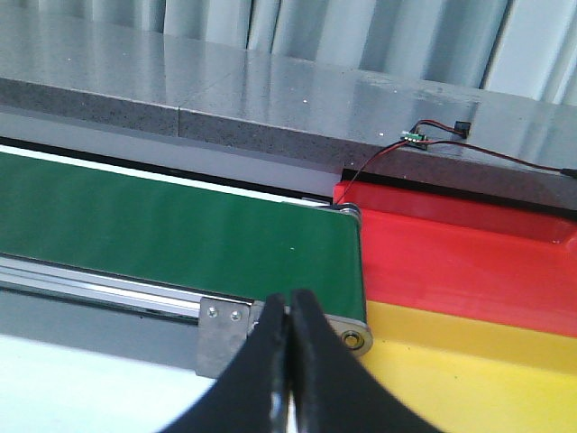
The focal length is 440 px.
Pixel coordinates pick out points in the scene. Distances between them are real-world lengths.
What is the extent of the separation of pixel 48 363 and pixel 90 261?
0.078 m

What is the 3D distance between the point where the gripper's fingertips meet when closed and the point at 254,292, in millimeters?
186

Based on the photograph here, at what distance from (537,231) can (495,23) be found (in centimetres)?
65.8

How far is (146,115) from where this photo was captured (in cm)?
57.0

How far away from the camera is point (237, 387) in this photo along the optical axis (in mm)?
72

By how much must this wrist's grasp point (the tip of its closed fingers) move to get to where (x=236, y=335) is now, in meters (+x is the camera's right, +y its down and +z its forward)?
(-0.036, 0.054, 0.181)

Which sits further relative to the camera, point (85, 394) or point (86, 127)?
point (86, 127)

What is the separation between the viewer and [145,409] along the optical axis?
28.9 centimetres

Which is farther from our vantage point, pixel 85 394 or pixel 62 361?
pixel 62 361

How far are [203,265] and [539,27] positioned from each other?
103.6 centimetres

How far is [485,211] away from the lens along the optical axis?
0.577m

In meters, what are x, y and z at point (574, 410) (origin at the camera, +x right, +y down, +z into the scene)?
(0.217, 0.154, 0.335)

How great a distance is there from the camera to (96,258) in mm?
307

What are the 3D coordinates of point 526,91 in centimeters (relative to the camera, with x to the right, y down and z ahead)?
(57.9, -27.5, 107.6)

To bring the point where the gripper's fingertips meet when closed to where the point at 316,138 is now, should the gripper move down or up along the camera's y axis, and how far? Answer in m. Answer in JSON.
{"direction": "up", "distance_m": 0.117}

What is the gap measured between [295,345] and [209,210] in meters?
0.313

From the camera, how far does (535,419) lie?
1.060ft

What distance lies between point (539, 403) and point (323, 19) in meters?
0.983

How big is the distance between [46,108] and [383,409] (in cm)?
63.2

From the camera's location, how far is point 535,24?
100.7 centimetres

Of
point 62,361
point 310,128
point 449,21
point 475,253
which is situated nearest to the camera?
point 62,361

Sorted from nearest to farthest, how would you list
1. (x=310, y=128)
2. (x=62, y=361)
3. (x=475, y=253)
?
(x=62, y=361), (x=475, y=253), (x=310, y=128)

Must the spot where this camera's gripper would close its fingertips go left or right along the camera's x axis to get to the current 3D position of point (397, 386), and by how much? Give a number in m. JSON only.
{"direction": "right", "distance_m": 0.080}

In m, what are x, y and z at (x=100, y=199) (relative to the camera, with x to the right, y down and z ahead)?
(-0.158, -0.005, 0.381)

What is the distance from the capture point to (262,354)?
0.082 m

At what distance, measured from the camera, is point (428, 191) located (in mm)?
583

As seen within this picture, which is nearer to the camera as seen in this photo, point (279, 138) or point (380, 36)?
point (279, 138)
